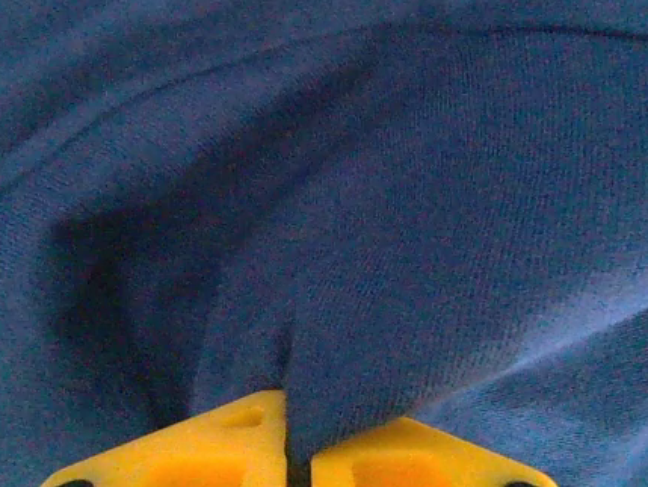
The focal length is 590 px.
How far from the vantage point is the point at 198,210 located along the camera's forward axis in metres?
0.115

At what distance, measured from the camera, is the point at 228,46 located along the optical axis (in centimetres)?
10.2

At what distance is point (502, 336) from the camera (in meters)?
0.084

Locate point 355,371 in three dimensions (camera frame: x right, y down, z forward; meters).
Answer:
(0.004, 0.017, 0.083)

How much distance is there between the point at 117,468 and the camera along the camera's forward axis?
6.7cm

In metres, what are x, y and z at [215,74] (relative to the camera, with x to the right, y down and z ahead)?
(-0.020, -0.030, 0.104)

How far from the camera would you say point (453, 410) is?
133 mm

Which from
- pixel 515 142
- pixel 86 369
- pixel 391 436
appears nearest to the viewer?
pixel 391 436

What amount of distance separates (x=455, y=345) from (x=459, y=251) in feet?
0.049

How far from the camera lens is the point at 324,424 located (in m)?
0.078

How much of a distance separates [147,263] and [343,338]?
0.164 ft

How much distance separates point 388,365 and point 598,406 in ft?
0.243

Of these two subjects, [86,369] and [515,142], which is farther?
[86,369]

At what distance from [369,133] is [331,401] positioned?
50 millimetres

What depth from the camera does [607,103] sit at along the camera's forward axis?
97mm

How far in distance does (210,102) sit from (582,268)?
0.067m

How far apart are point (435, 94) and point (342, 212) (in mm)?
27

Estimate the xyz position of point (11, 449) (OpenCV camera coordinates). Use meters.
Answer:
(-0.065, 0.043, 0.121)

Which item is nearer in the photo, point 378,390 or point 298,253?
point 378,390

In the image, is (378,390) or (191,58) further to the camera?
(191,58)

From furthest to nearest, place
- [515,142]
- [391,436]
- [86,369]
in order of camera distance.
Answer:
[86,369] > [515,142] > [391,436]

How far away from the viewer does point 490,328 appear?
3.31 inches

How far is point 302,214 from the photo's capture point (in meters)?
0.109
